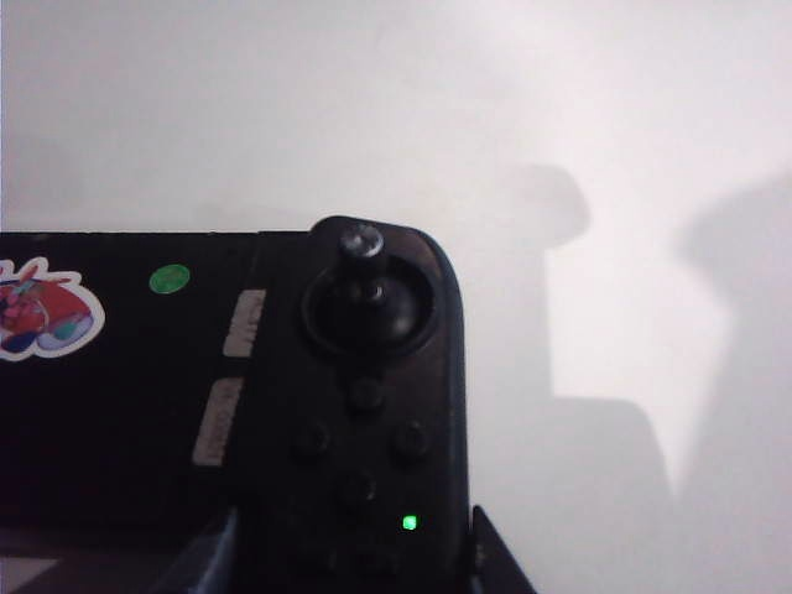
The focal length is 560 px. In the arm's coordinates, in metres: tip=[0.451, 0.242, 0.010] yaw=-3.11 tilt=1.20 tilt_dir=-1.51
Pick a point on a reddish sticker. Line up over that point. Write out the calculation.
Reddish sticker: pixel (51, 316)
Going straight down, the gripper lands at: (350, 514)
Gap right in the picture: about -0.078 m
Gap up in the picture: about 0.050 m
Picture right, in the arm's axes = (cos(yaw), sin(yaw)) = (cos(-3.11), sin(-3.11)) = (-1.000, -0.032)
Picture up, in the arm's axes = (-sin(yaw), cos(yaw)) = (0.032, -1.000)
Move = gap right * picture right + gap up * picture up = -0.078 * (-1.000, -0.032) + 0.050 * (0.032, -1.000) = (0.080, -0.048) m
Goal = tip + move = (0.451, 0.242) + (0.080, -0.048) = (0.531, 0.194) m
Length of the move = sqrt(0.080^2 + (-0.048)^2) = 0.093 m
Lined up to begin with (within 0.02 m)? 0.093 >= 0.02, so no
